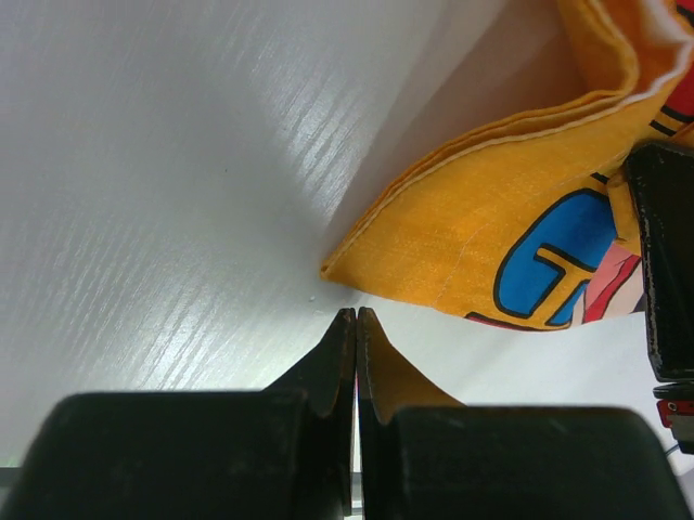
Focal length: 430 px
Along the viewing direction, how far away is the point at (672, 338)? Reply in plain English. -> About 12.8 centimetres from the camera.
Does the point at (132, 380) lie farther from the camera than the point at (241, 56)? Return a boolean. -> true
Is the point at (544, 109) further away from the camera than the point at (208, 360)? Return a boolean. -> false
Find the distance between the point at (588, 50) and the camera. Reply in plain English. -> It's 11.4 centimetres away.
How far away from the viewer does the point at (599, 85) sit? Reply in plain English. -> Looks like 12.1 centimetres.
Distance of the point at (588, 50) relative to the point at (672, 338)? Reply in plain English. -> 8.9 centimetres or so.
